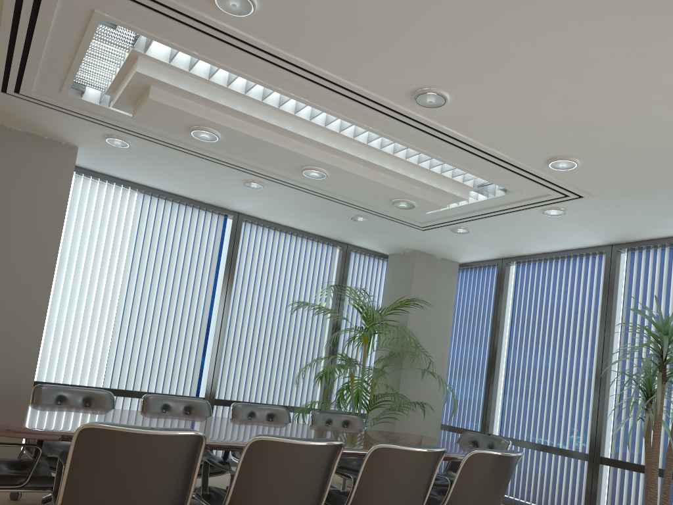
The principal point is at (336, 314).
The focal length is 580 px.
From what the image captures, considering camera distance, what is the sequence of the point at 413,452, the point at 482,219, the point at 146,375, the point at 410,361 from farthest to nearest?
1. the point at 410,361
2. the point at 146,375
3. the point at 482,219
4. the point at 413,452

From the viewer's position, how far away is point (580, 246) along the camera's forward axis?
6.55 m

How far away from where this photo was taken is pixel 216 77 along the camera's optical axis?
385cm

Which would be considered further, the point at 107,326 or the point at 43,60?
the point at 107,326

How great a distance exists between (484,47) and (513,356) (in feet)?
16.1

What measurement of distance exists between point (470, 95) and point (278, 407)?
11.4 ft

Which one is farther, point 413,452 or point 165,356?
point 165,356

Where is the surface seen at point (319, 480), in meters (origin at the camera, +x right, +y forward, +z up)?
(-0.10, 3.42, -0.98)

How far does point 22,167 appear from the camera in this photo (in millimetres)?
5224

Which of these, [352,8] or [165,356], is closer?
[352,8]

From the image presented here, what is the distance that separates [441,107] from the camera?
3765mm

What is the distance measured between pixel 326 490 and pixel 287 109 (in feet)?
8.62

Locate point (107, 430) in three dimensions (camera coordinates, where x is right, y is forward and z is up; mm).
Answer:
(-1099, 2780, -557)

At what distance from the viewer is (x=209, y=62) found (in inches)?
141

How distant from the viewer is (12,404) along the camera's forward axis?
3.90 m

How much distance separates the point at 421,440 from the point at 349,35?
11.6ft

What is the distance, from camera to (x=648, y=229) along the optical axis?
5.62m

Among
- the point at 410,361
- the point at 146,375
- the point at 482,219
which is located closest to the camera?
the point at 482,219

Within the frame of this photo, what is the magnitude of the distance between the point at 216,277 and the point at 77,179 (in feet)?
6.07

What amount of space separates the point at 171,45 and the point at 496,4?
1.88m

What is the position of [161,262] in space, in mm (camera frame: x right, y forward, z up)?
(-2012, 6657, 599)

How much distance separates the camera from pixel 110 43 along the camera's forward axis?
3571 millimetres

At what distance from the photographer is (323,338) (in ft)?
25.6
